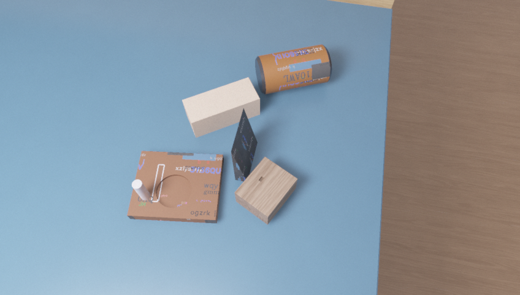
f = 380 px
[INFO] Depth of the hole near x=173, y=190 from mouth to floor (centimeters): 0.4
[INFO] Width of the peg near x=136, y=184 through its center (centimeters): 1.4
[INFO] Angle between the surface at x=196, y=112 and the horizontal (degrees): 0
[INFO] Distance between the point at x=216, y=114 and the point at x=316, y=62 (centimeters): 18.8
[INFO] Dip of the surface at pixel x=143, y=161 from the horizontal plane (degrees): 0
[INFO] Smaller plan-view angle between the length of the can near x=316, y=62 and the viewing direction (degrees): 77
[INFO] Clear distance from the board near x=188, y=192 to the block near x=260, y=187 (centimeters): 2.6
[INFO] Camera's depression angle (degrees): 62
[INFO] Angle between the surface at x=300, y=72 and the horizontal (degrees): 50
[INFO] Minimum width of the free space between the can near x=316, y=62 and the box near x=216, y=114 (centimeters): 1.6
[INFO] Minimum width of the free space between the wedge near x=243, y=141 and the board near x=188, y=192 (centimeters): 2.1
